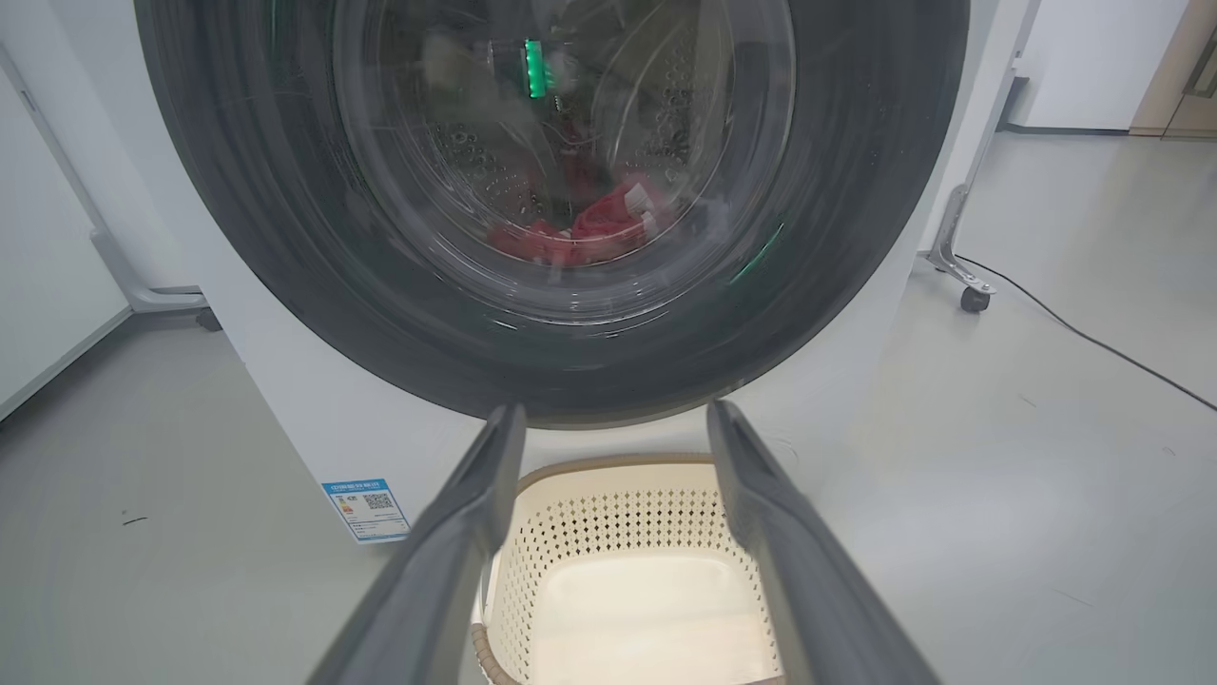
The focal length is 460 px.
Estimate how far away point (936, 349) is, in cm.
90.5
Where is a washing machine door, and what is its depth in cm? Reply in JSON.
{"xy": [285, 286], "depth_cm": 30.7}
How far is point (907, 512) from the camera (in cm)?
59.7
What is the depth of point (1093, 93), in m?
2.520
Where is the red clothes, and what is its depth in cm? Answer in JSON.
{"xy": [589, 229], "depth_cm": 43.9}
